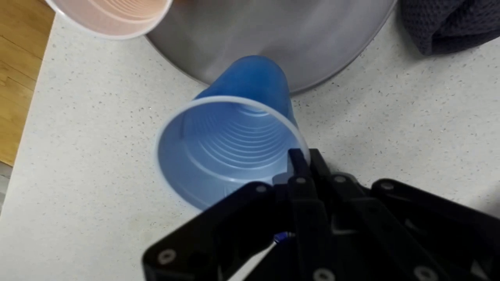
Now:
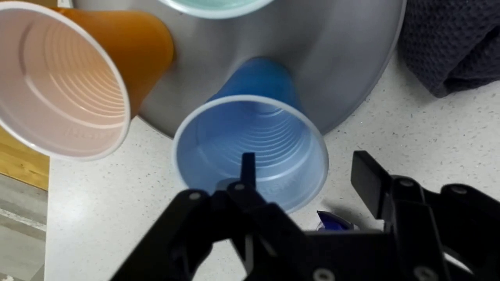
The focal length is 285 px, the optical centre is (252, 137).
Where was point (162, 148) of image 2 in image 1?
[162, 80]
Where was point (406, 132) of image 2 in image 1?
[390, 91]
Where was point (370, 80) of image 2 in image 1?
[369, 33]
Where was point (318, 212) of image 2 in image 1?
hidden
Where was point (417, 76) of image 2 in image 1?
[411, 31]
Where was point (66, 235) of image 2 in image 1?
[36, 170]
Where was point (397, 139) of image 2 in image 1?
[381, 97]
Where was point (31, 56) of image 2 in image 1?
out of view
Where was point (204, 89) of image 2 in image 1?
[217, 22]
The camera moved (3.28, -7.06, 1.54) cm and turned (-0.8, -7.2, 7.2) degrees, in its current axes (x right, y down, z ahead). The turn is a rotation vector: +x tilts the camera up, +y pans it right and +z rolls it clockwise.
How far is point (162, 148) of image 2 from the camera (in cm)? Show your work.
Match in image 1: (162, 80)
Lens distortion: small
With the camera's turn undone = (162, 80) rotated by (0.8, 7.2, -7.2) degrees = (193, 87)
Parallax in y = 87 - 148 = -61 px
Pixels from centre = 87 - 137 = -50 px
Depth = (focal length * move down - pixels from centre * move ahead) / parallax = (285 * (-7.06) - (-50) * 1.54) / (-61) = (-2012.1 - (-77)) / (-61) = -1935.1 / (-61) = 31.7 cm
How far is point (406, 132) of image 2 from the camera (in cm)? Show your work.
Match in image 1: (390, 91)
Lens distortion: small
With the camera's turn undone = (390, 91) rotated by (0.8, 7.2, -7.2) degrees = (430, 63)
Parallax in y = 63 - 132 = -69 px
Pixels from centre = 63 - 137 = -74 px
Depth = (focal length * move down - pixels from centre * move ahead) / parallax = (285 * (-7.06) - (-74) * 1.54) / (-69) = (-2012.1 - (-113.96)) / (-69) = -1898.14 / (-69) = 27.5 cm
